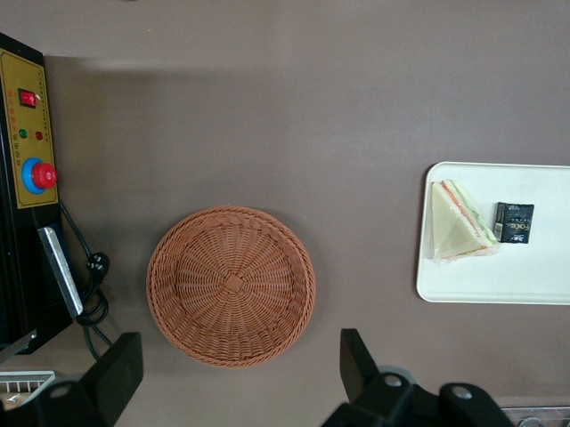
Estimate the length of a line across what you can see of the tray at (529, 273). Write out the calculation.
Actual span ~ 26.9 cm
Edges: (493, 303), (496, 164)
Span in pixels = sqrt((496 - 493)**2 + (303 - 164)**2) = 139 px
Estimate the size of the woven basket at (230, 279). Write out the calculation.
Actual span ~ 29.2 cm
Edges: (147, 286), (314, 286)
Span in pixels = 314 - 147 = 167 px
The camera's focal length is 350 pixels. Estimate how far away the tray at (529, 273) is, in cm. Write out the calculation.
Depth = focal length * actual span / span in pixels = 350 * 26.9 / 139 = 67.7 cm
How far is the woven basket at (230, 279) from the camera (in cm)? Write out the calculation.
Depth = focal length * actual span / span in pixels = 350 * 29.2 / 167 = 61.2 cm
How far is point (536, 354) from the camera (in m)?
0.689
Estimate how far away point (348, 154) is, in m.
0.623
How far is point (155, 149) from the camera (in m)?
0.614
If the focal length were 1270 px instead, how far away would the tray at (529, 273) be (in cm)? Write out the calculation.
Depth = focal length * actual span / span in pixels = 1270 * 26.9 / 139 = 245.8 cm
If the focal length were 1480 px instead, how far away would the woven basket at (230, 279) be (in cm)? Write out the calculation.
Depth = focal length * actual span / span in pixels = 1480 * 29.2 / 167 = 258.8 cm
